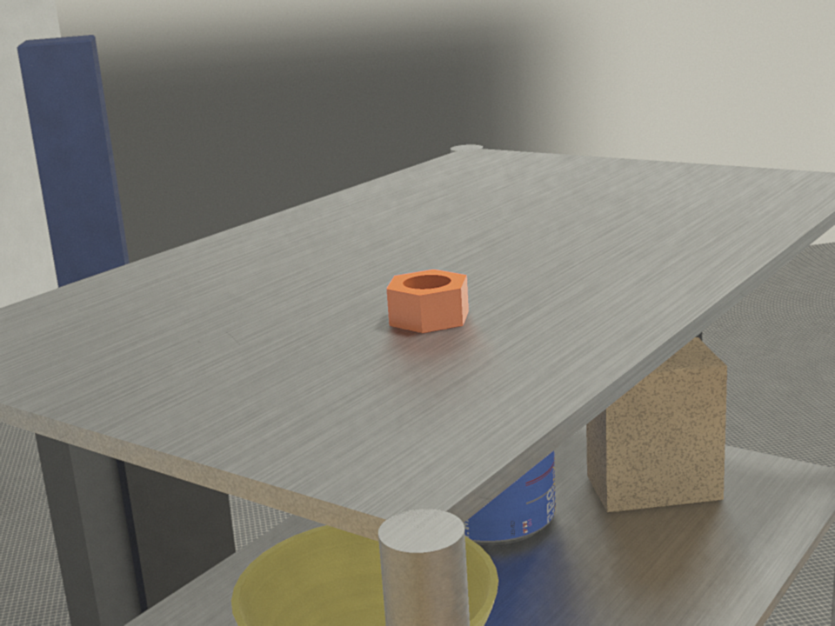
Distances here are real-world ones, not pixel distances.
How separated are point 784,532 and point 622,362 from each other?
0.258m

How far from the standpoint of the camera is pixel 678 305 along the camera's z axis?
0.392m

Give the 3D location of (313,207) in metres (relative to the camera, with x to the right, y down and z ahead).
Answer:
(-0.052, -0.053, 0.567)

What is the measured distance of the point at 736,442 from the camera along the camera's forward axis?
3684mm

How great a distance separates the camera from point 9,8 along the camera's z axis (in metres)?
5.402

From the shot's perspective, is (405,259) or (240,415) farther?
(405,259)

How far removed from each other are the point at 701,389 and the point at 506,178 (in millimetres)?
149

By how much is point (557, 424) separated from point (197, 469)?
97mm

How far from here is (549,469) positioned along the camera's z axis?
1.845ft

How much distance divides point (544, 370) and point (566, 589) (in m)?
0.211

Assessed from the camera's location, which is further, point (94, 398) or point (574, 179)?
point (574, 179)

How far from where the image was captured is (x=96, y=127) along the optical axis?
2258 millimetres

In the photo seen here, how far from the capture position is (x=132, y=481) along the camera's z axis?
240.5cm

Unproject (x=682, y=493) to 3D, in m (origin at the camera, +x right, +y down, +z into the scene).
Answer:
(0.136, 0.093, 0.585)

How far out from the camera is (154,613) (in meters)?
0.523

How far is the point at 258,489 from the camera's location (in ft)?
0.940

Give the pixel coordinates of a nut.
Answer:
(430, 303)

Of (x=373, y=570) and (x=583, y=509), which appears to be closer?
(x=373, y=570)
